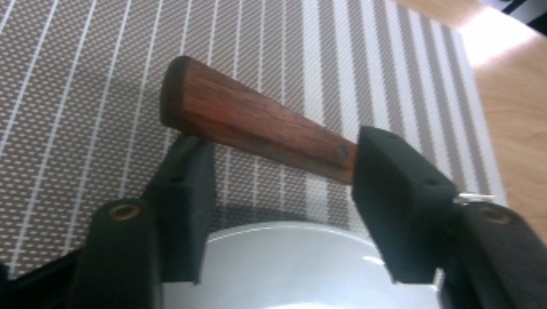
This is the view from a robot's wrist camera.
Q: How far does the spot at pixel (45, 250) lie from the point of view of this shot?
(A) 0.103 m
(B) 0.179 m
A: (A) 0.103 m
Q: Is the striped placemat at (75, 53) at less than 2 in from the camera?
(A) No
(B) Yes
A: (A) No
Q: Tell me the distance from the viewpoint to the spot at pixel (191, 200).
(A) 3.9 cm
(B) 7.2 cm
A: (B) 7.2 cm
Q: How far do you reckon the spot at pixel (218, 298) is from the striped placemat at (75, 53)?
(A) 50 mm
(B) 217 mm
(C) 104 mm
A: (C) 104 mm
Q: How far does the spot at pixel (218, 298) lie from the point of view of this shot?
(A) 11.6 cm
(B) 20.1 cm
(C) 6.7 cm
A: (A) 11.6 cm
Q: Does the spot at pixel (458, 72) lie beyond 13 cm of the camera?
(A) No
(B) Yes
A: (B) Yes
